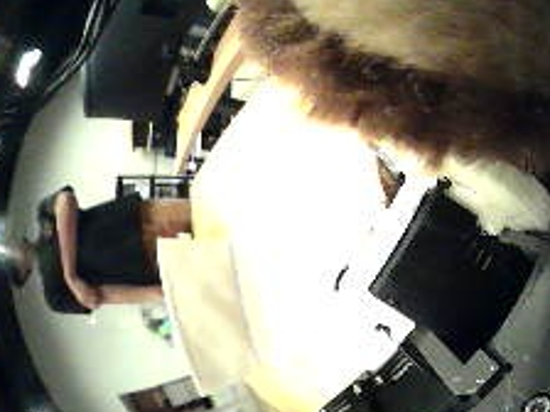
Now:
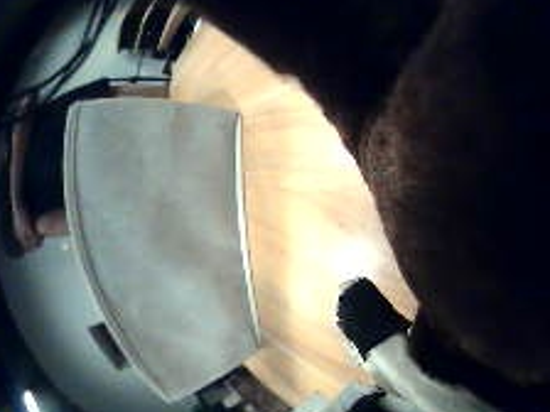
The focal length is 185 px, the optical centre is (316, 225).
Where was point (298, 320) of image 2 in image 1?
[271, 335]
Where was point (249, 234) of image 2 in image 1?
[246, 295]
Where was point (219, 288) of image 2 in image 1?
[233, 323]
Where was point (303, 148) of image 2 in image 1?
[256, 256]
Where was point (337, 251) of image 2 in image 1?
[273, 295]
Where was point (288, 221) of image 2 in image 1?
[258, 286]
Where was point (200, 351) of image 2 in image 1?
[223, 360]
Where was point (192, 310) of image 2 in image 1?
[220, 333]
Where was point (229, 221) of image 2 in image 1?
[236, 289]
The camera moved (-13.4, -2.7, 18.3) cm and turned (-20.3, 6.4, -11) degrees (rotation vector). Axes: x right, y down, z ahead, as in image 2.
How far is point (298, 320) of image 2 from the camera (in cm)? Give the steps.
Match in image 1: (271, 335)
Lens distortion: too large to triangulate
Depth ≈ 17.3 cm
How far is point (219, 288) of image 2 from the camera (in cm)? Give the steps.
Match in image 1: (233, 323)
Lens distortion: too large to triangulate
Depth ≈ 17.7 cm
